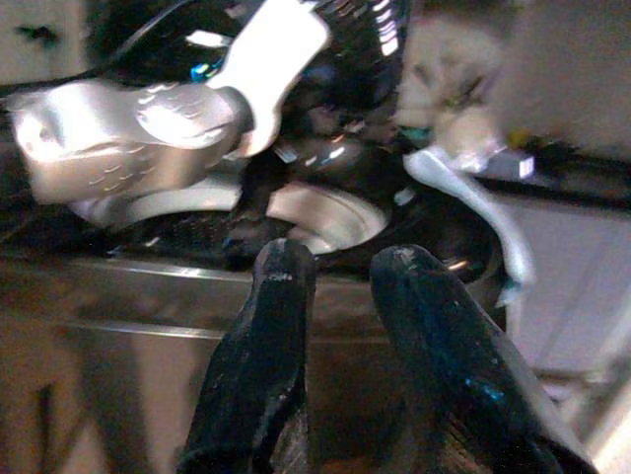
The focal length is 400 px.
Distance, the steel drum at 296,212 to the point at 203,286? Answer in inches.
Approximately 19.7 in.
How far does the camera sit from the steel drum at 296,212? Answer in inches.
Estimated at 32.0 in.
closest to cam between the point at 475,223 and the point at 609,218?
The point at 475,223 is nearer the lens.
What's the camera depth reading for the point at 464,276? Answer in inches.
Maybe 15.1 in.
Check: the point at 379,116 nearer than 20 in to camera? (Y/N)
N
From the camera's point of view, is the point at 384,270 or the point at 203,286 farther away?
It's the point at 203,286.
How far do you reckon the point at 464,276 is from the point at 384,270? Answer in inches.
About 12.6 in, straight-line.
